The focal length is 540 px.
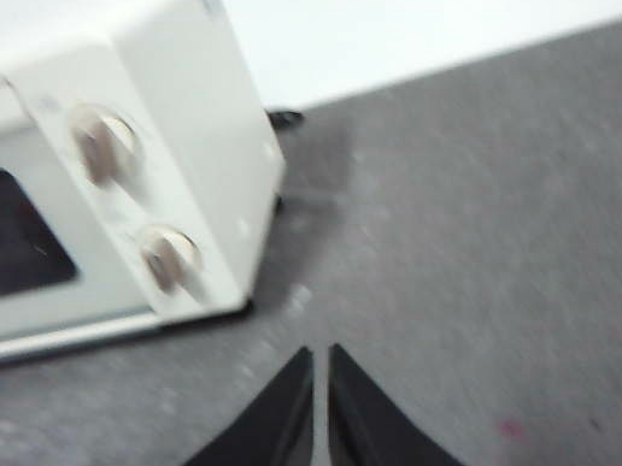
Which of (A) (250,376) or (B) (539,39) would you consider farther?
(B) (539,39)

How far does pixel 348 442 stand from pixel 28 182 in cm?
29.1

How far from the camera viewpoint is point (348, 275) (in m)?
0.393

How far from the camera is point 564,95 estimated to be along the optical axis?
20.72 inches

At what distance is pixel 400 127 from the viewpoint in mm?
581

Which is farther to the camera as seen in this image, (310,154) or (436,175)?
(310,154)

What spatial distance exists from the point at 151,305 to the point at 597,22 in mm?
606

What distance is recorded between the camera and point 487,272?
0.350 meters

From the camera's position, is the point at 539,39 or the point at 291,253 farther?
the point at 539,39

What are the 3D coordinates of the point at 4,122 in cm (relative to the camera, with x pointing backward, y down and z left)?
(-29.5, -5.9, 16.4)

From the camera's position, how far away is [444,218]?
16.37 inches

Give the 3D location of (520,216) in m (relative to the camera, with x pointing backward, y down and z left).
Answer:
(-0.390, -0.012, -0.150)

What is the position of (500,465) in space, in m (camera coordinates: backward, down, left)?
(-0.243, 0.104, -0.085)

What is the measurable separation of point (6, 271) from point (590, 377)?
354 mm

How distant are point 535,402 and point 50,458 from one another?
0.279 m

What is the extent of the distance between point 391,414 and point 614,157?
40.3 centimetres

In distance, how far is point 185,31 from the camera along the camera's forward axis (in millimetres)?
340

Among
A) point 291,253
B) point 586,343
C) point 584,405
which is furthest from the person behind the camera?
point 291,253

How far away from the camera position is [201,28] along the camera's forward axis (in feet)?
1.200

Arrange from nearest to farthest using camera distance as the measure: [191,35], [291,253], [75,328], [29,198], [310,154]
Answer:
[29,198] < [191,35] < [75,328] < [291,253] < [310,154]

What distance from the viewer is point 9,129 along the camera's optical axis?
0.297 meters

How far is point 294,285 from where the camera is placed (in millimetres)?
401

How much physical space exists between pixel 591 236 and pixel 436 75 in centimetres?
38.8
